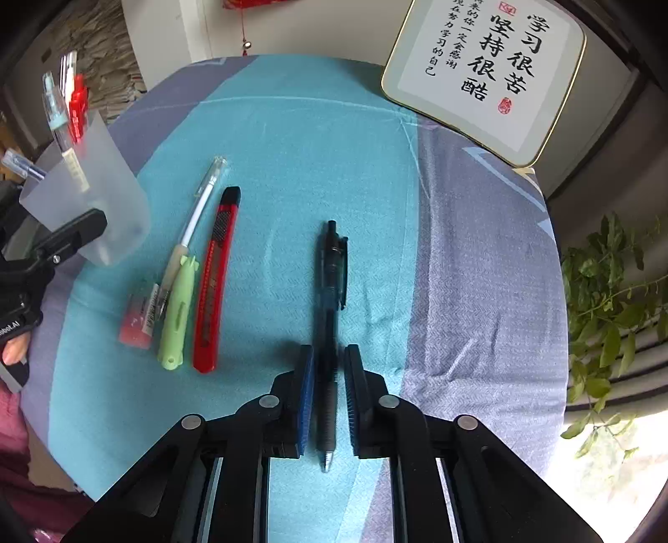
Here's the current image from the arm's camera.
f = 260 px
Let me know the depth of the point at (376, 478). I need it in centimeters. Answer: 11 cm
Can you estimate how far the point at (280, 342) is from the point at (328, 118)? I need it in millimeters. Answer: 204 mm
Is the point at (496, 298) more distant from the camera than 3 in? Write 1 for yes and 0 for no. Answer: 1
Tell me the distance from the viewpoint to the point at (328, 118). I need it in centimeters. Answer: 21 cm
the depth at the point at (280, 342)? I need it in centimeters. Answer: 13 cm
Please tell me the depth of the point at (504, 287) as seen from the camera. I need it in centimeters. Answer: 15 cm
